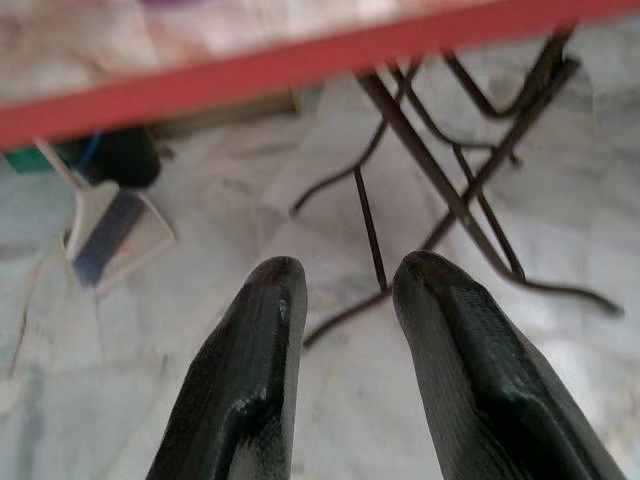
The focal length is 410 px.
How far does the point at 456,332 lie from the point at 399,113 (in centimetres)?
45.7

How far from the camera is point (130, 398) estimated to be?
0.85 m

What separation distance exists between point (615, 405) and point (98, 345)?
1062 millimetres

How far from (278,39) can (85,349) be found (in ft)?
3.26

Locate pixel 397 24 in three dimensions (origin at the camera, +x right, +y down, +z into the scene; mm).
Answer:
(32, -95, 177)

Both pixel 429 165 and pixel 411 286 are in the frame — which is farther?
pixel 429 165

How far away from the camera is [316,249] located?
1.02 meters

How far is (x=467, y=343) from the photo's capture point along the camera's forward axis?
0.205 ft

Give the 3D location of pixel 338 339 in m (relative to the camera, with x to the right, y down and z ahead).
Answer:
(0.031, 0.206, 0.858)

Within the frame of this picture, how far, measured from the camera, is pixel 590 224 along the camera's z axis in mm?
947

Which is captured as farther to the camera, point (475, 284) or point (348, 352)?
point (348, 352)

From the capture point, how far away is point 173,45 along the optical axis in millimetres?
178

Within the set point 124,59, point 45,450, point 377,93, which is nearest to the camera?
point 124,59

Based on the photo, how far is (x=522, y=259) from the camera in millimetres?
912

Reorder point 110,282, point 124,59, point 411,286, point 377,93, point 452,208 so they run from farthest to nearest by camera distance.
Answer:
point 110,282 > point 452,208 > point 377,93 > point 124,59 > point 411,286

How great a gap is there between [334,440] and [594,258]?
26.59 inches

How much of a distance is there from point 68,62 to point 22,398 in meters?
0.99

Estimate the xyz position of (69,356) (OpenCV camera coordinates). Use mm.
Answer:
(-588, 265, 939)

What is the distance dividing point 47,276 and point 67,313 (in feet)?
0.60

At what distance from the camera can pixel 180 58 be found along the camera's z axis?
18.0 centimetres

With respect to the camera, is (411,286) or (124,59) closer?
(411,286)

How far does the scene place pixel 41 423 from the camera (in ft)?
2.80

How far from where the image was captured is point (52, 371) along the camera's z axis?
0.92 meters
